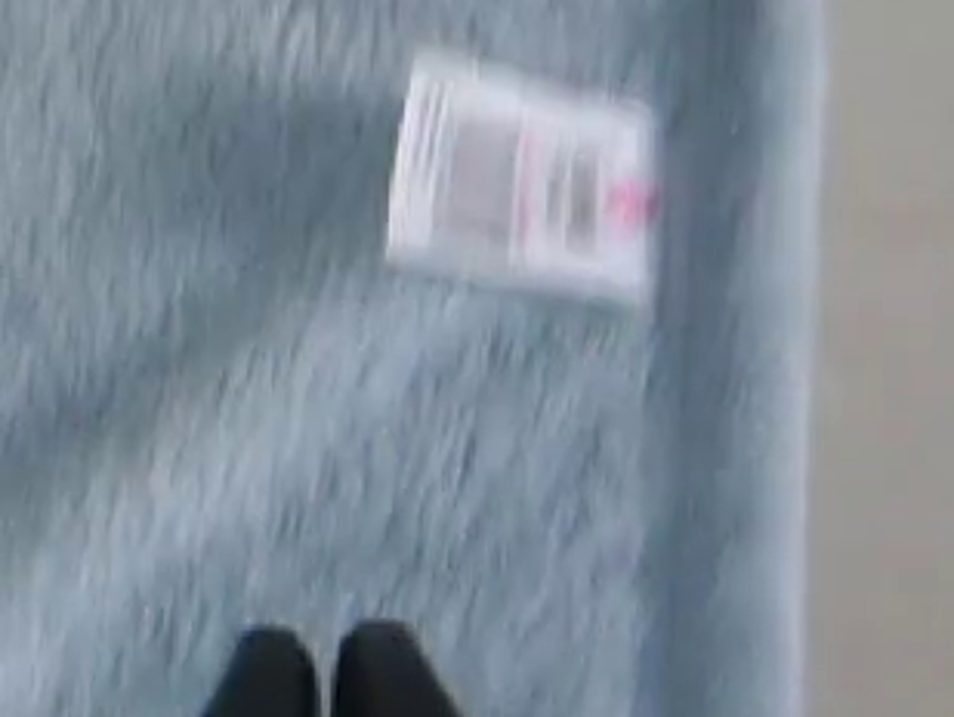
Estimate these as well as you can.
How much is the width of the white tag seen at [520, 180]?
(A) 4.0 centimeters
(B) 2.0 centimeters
A
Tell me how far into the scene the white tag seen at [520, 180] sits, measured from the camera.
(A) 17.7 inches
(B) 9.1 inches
B
